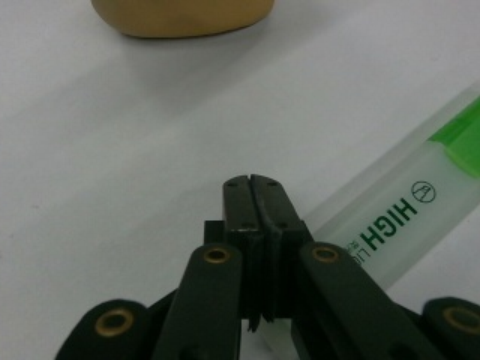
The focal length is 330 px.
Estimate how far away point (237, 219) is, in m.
0.080
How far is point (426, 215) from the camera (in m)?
0.109
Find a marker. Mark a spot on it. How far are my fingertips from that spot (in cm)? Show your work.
Where the fingertips would meet: at (251, 201), depth: about 11.4 cm
Marker: at (402, 213), depth: about 10.9 cm
Forward = object depth - fingertip depth = 10.9 - 11.4 = -0.5 cm
Right of the fingertips: about 5.1 cm
Down from the fingertips: about 0.4 cm
Total distance = sqrt(forward^2 + right^2 + down^2) = sqrt((-0.5)^2 + 5.1^2 + 0.4^2) = 5.1 cm
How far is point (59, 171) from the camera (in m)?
0.127
